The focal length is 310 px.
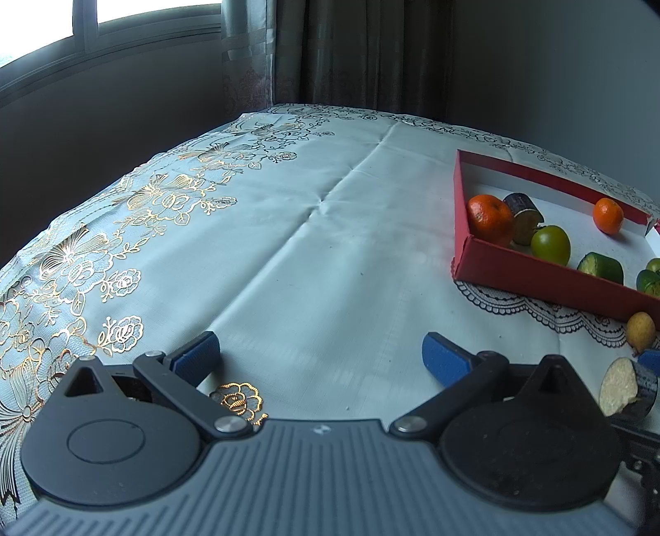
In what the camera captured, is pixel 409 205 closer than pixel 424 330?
No

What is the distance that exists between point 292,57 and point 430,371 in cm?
71.8

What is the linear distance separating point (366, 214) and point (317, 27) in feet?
1.980

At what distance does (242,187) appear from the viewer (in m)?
0.290

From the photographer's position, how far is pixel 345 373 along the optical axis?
0.140m

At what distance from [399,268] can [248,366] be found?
11.5 cm

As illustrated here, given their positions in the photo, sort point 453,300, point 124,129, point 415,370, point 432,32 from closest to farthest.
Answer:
point 415,370 → point 453,300 → point 124,129 → point 432,32

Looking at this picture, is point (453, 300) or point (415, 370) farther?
point (453, 300)

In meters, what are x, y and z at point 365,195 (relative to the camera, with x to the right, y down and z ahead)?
(0.040, -0.061, 0.276)

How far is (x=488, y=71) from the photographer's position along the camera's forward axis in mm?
899

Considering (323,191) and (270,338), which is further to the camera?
(323,191)

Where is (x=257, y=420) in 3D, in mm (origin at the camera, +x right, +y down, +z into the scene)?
(-28, 69, 119)

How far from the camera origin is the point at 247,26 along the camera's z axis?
558mm

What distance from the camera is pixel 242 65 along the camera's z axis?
62.1 cm

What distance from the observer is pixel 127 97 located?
558 mm

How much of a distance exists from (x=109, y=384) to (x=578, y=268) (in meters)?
0.282

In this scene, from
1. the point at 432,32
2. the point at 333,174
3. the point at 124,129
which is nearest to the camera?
the point at 333,174

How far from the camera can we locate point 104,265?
19.7cm

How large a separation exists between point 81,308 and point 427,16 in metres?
1.262

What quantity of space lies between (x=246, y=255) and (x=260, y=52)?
615mm

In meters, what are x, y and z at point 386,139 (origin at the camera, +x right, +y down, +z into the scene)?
(0.094, -0.175, 0.411)

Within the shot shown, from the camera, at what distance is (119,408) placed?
0.188ft

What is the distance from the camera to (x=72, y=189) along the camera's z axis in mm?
560
